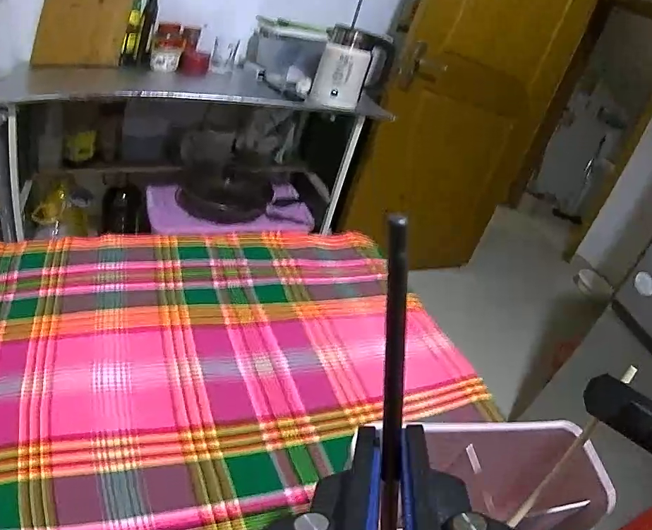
Find the yellow door. Give the pixel, then the depth in m.
(x=505, y=73), 1.47 m
Point to a pale pink plastic bin.
(x=595, y=473)
the depth at pixel (x=602, y=303)?
2.31 m
